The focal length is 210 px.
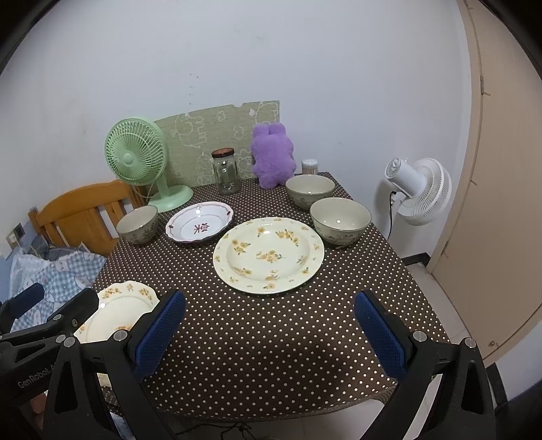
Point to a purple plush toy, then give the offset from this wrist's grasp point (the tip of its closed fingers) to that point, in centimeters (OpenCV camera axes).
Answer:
[273,159], offset (1.2, -24.7, 47.3)

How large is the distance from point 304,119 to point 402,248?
0.939 m

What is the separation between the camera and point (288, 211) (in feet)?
1.740

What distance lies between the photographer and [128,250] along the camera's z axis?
1.438ft

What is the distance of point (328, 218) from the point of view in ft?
1.357

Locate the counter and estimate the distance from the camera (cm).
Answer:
[271,322], 28.7 cm

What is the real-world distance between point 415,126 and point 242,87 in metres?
0.703

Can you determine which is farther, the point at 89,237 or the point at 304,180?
the point at 89,237

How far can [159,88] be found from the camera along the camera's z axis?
0.492 metres

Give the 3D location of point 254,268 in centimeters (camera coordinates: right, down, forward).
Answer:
(-2.4, 6.8, 36.2)

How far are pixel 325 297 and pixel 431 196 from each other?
543 millimetres

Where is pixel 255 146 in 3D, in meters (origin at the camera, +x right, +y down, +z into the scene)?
(-0.042, -0.261, 0.617)

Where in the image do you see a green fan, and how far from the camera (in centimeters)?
[136, 157], 44.3 centimeters

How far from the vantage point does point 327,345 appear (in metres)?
0.247

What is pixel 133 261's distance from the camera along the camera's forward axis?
405mm

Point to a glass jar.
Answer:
(225,171)

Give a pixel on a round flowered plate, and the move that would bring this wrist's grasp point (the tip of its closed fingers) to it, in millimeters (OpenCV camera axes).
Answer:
[268,254], offset (-1, 9, 259)

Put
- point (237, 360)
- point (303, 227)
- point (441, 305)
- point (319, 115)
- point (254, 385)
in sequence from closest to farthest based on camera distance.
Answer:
point (254, 385)
point (237, 360)
point (303, 227)
point (319, 115)
point (441, 305)

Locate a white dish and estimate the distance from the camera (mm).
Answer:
(200, 222), 505 mm

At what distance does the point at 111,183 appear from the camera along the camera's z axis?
0.632m

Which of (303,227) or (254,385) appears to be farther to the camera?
(303,227)

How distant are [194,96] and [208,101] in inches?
2.08

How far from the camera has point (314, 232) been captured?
384mm
